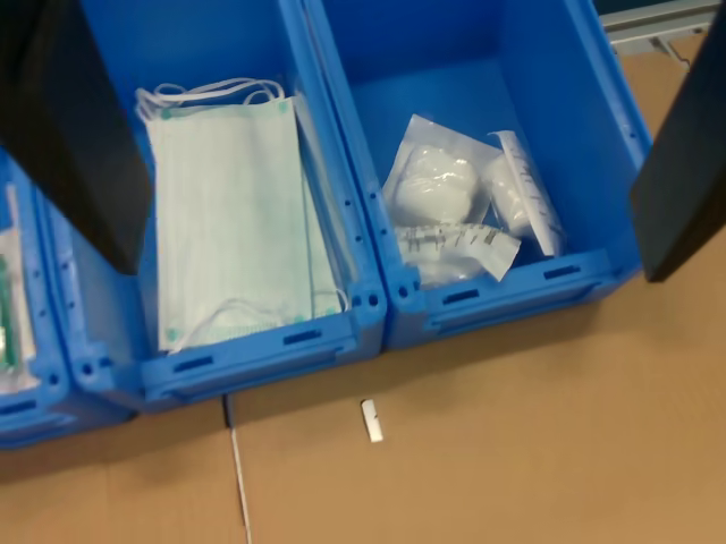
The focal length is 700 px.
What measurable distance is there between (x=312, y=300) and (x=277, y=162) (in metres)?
0.10

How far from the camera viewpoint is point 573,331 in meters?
0.44

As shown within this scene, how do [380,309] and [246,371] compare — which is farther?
[246,371]

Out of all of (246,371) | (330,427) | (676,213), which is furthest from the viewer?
(330,427)

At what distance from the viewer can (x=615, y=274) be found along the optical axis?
15.55 inches

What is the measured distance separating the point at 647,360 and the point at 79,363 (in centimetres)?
32.1

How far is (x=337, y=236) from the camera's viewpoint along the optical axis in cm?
39.2

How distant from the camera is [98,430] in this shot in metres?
0.42

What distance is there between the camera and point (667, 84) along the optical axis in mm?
553

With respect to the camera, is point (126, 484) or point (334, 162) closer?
point (334, 162)

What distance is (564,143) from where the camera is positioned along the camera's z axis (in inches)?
16.97

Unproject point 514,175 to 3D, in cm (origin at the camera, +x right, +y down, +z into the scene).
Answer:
(9.0, -5.8, 42.7)

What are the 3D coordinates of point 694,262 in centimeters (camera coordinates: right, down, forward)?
(21.7, -0.5, 46.7)

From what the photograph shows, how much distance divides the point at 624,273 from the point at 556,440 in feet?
0.34

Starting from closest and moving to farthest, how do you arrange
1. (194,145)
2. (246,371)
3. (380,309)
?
(380,309), (246,371), (194,145)

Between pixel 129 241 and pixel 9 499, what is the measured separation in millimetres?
358

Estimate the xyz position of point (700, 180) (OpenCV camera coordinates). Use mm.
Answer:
(44, -12, 93)

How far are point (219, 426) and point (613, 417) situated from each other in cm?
23.2

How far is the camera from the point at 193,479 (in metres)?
0.40

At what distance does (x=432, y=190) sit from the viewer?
0.44 m

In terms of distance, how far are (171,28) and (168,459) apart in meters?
0.26

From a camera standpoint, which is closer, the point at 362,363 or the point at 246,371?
the point at 246,371

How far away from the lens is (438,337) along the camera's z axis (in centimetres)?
42.7
